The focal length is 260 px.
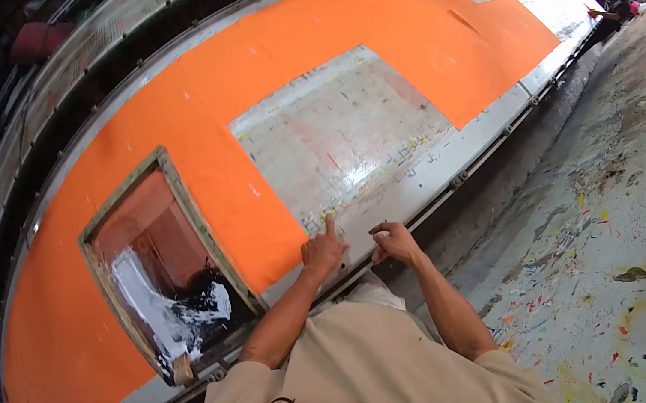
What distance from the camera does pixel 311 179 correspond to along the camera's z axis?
0.726 metres

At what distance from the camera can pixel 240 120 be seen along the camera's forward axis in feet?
2.547

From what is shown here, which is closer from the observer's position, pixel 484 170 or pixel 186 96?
pixel 186 96

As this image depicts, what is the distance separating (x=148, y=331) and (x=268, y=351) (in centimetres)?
51.3

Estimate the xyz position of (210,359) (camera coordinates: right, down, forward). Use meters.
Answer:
(-0.316, 0.417, 0.569)

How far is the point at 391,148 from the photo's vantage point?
0.748 m

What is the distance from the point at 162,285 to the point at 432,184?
32.75 inches

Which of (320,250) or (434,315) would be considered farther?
(320,250)

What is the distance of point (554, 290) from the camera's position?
0.520 meters

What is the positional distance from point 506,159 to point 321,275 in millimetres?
1676

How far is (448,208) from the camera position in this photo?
160.7cm

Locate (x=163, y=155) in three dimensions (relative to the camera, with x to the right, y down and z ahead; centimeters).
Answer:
(-43.0, -12.6, 60.9)

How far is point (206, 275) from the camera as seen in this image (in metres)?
0.636

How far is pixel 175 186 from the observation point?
613mm

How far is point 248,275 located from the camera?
2.155ft

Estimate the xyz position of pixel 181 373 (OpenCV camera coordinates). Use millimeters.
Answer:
(-398, 453, 522)

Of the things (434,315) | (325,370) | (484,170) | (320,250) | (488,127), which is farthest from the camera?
(484,170)

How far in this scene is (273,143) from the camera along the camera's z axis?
756 mm

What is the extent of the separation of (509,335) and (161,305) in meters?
1.012

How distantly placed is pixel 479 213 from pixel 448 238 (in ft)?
0.988

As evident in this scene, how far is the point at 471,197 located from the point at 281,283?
142.4 cm

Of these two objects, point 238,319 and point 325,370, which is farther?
point 238,319

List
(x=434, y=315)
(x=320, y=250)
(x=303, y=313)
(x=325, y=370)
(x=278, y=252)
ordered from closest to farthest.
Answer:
1. (x=325, y=370)
2. (x=434, y=315)
3. (x=303, y=313)
4. (x=320, y=250)
5. (x=278, y=252)
